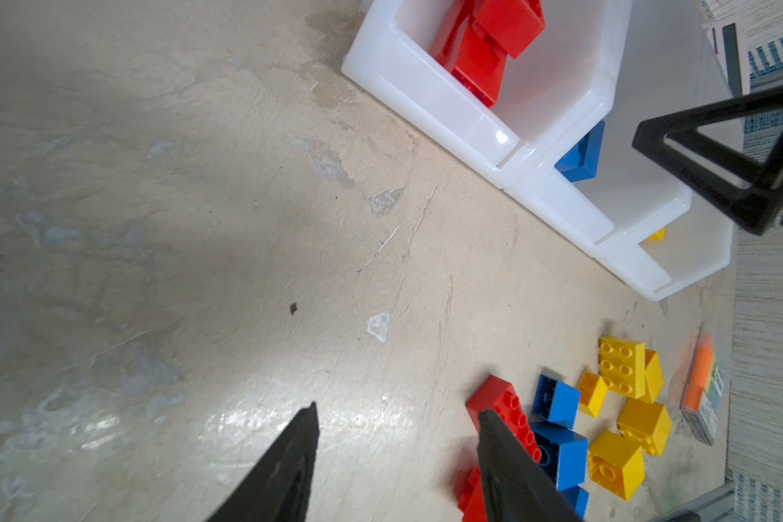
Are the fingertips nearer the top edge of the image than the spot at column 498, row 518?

yes

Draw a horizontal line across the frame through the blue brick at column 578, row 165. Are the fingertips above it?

no

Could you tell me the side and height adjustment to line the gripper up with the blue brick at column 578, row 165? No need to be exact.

right 140 mm, up 45 mm

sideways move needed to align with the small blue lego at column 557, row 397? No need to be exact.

right 133 mm

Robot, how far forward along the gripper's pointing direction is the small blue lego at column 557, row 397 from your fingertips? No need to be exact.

approximately 108 mm

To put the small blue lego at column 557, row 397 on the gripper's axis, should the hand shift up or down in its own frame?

down

